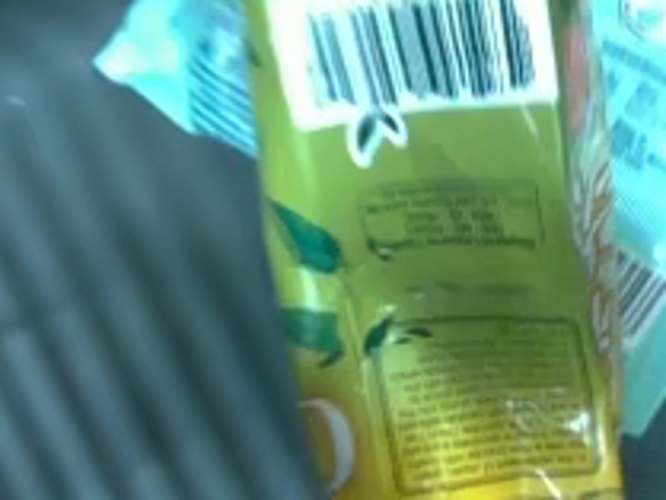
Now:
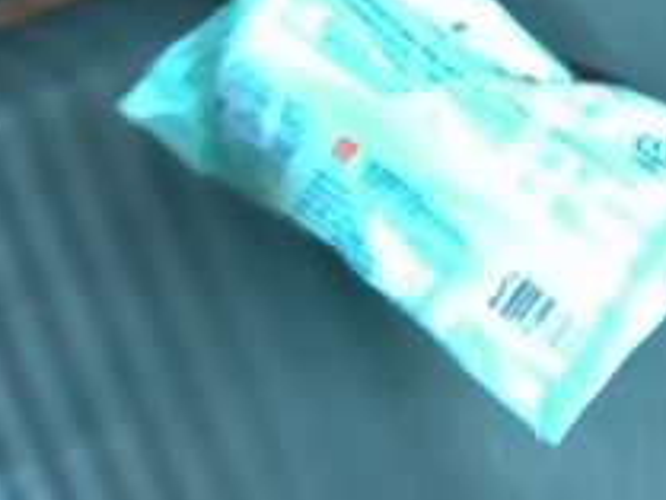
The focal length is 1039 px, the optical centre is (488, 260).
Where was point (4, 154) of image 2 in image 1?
[32, 133]
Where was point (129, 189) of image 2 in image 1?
[177, 158]
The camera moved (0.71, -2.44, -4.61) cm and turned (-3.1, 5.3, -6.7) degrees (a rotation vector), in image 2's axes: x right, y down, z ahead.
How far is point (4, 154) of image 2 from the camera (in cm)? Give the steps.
Same point in image 1: (32, 133)
Lens distortion: small
With the camera's turn undone = (32, 133) rotated by (3.1, -5.3, 6.7) degrees = (-70, 7)
Disparity in y = 7 - 154 = -147 px
Pixels from centre = 7 - 260 = -253 px
Depth = (focal length * move down - pixels from centre * move ahead) / disparity = (1039 * (-2.44) - (-253) * (-4.61)) / (-147) = (-2535.16 - 1166.33) / (-147) = -3701.49 / (-147) = 25.2 cm
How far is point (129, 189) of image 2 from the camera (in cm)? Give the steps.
Same point in image 1: (177, 158)
Lens distortion: small
With the camera's turn undone = (177, 158) rotated by (3.1, -5.3, 6.7) degrees = (84, 54)
Disparity in y = 54 - 189 = -135 px
Pixels from centre = 54 - 260 = -206 px
Depth = (focal length * move down - pixels from centre * move ahead) / disparity = (1039 * (-2.44) - (-206) * (-4.61)) / (-135) = (-2535.16 - 949.66) / (-135) = -3484.82 / (-135) = 25.8 cm
